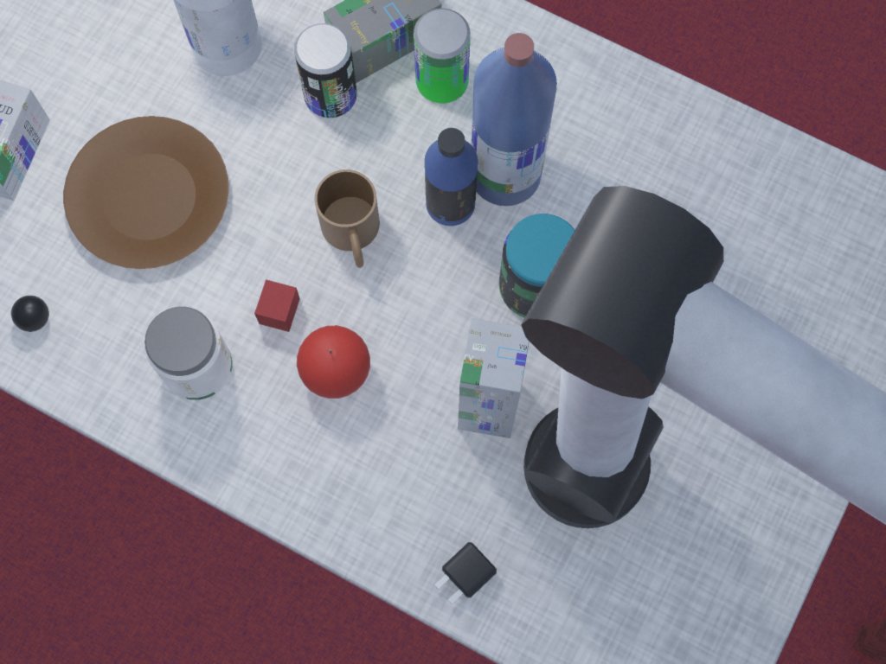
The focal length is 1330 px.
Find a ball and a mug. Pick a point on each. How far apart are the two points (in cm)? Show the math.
Ball: pixel (29, 313), depth: about 153.3 cm
Mug: pixel (345, 207), depth: about 161.1 cm
Gap across the image: about 37.9 cm
Depth gap = 161.1 - 153.3 = 7.8 cm
Total distance = sqrt(gap across the image^2 + depth gap^2) = sqrt(37.9^2 + 7.8^2) = 38.7 cm
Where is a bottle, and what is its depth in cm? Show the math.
Position in the image: (451, 178)
Edges: (425, 177), (476, 177)
Apparent size = 476 - 425 = 51 px
Real size: about 5.7 cm
Depth = focal length * real size / apparent size = 1330 * 5.7 / 51 = 148.6 cm
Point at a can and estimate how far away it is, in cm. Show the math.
Position in the image: (441, 55)
Edges: (414, 56), (469, 56)
Apparent size = 469 - 414 = 55 px
Real size: about 6.4 cm
Depth = focal length * real size / apparent size = 1330 * 6.4 / 55 = 154.8 cm
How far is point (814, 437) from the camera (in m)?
0.95
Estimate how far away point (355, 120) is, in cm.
164.9
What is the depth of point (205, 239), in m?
1.58
